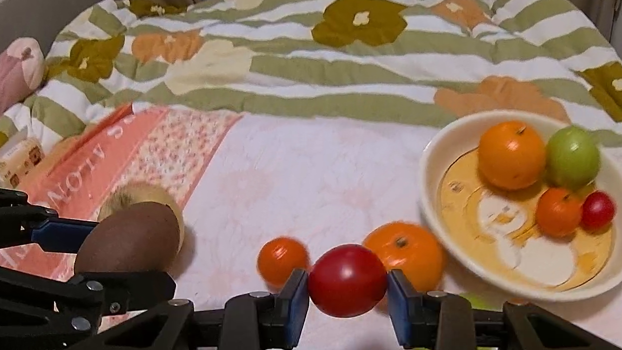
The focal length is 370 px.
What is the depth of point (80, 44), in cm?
94.2
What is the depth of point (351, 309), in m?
0.135
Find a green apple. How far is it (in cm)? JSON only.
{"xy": [571, 151], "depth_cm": 27.1}
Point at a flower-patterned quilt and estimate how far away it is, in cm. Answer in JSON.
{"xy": [263, 49], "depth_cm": 89.9}
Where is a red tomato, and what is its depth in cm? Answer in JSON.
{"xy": [349, 278], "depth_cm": 13.4}
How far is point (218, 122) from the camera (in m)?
0.411
